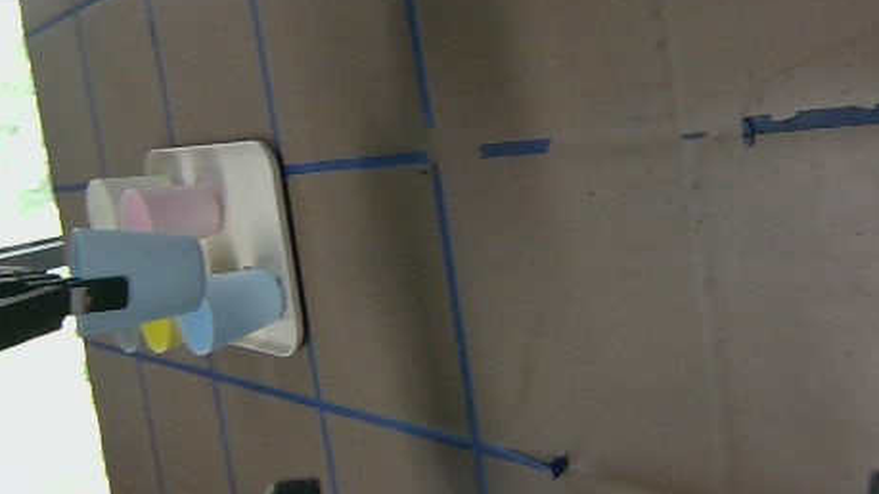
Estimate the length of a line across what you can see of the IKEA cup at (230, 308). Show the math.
Physical size ~ 6.8 cm
Opposite edges: (214, 275), (245, 336)
Size in the image = sqrt((245 - 214)**2 + (336 - 275)**2) = 68 px
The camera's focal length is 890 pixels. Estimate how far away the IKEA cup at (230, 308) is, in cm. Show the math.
Depth = focal length * physical size / size in the image = 890 * 6.8 / 68 = 89.0 cm
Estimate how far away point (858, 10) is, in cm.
43.4
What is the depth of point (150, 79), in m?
1.001
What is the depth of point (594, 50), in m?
0.552
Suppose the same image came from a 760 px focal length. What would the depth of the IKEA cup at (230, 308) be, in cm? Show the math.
Depth = focal length * physical size / size in the image = 760 * 6.8 / 68 = 76.0 cm
